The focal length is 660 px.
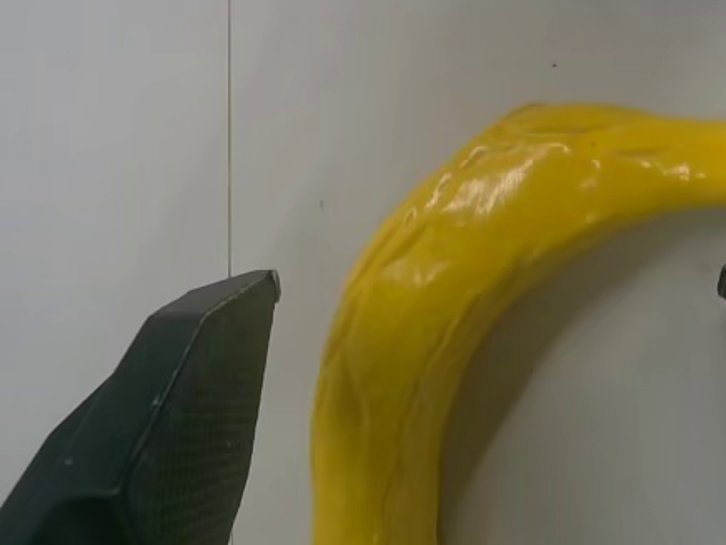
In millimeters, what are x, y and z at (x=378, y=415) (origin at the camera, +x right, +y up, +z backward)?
(3, -22, -105)

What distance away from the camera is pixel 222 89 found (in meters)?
0.192

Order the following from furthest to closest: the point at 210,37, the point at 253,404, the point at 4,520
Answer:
1. the point at 210,37
2. the point at 253,404
3. the point at 4,520

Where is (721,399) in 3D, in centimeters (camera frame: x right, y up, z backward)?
(5.5, -1.9, -9.6)

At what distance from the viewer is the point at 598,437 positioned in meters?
0.106

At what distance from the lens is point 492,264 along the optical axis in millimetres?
100

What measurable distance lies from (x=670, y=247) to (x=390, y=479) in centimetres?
5.8

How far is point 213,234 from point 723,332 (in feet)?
0.451

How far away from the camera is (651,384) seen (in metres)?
0.102

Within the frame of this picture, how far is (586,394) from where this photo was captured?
0.355ft

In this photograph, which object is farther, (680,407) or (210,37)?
(210,37)

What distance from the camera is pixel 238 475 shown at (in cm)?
8.5

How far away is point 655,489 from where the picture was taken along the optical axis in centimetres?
9.9

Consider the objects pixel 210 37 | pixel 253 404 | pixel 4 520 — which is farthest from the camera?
pixel 210 37

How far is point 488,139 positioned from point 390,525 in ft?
0.212

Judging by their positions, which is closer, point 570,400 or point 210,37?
point 570,400

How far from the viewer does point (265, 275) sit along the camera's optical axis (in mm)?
94

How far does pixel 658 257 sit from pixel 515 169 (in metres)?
0.028

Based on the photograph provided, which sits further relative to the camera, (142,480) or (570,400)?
(570,400)

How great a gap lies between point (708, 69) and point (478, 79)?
0.043 metres

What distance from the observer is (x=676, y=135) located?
9.4 centimetres

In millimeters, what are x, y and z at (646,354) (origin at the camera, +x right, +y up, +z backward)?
(46, -13, -103)
